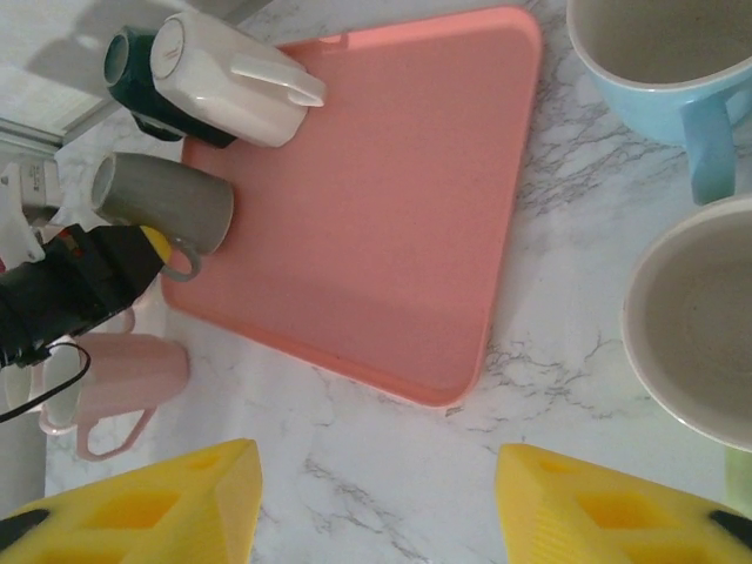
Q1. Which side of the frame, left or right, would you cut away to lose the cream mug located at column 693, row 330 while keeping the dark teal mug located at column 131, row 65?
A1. Right.

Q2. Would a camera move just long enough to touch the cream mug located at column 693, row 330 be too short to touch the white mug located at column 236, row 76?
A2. Yes.

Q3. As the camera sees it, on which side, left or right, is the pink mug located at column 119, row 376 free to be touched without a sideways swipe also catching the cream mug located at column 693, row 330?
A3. Left.

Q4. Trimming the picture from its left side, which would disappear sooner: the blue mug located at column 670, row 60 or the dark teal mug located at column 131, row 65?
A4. The dark teal mug.

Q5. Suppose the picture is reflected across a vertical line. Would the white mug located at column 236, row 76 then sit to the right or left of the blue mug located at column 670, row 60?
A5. Right.

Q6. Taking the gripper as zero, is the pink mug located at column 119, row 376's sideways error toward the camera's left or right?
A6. Left.

